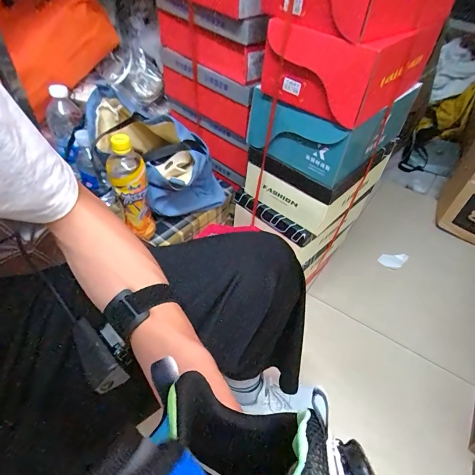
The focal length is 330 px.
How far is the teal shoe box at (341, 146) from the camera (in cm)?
68.2
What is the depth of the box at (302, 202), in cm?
75.4
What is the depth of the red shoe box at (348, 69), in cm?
57.8
